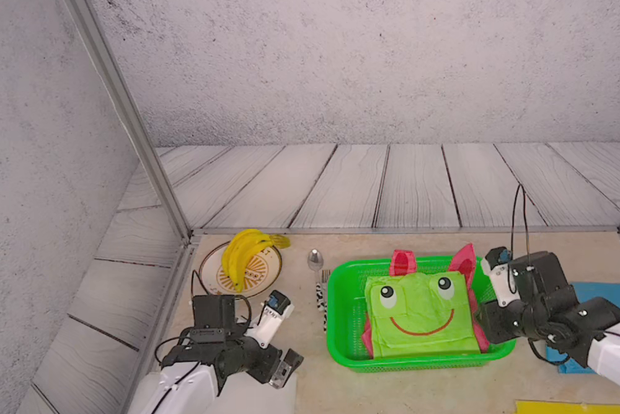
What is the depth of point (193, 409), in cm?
55.5
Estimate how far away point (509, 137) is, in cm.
106.8
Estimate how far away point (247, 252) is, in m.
1.141
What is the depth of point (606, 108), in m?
1.008
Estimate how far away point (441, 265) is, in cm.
105.3
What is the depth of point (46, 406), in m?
0.760
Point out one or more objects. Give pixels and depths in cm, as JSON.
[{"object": "cow pattern handle spoon", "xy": [316, 260], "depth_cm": 115.9}, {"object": "yellow banana bunch", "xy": [245, 244], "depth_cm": 112.3}]
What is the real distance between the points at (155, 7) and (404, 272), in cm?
69.7
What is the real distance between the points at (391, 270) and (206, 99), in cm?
53.9
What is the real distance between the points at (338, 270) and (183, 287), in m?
0.410
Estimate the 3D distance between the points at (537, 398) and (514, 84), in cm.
64.4
